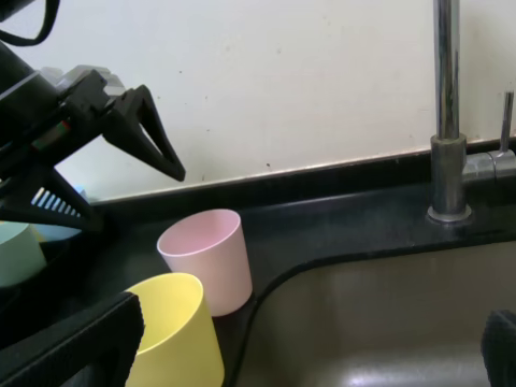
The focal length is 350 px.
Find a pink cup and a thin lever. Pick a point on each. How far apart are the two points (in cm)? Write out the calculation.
Pink cup: pixel (210, 256), depth ≈ 30.7 cm
Thin lever: pixel (505, 119), depth ≈ 37.8 cm
Difference across the image ≈ 32.7 cm
Depth difference = 37.8 - 30.7 = 7.1 cm
Distance = √(difference across the image² + depth difference²) = √(32.7² + 7.1²) = 33.5 cm
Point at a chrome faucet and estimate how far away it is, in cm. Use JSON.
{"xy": [458, 170], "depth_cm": 39.2}
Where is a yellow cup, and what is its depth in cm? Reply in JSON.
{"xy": [178, 360], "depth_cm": 22.3}
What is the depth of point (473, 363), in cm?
43.3
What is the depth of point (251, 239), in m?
0.47
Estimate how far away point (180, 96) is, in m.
0.49
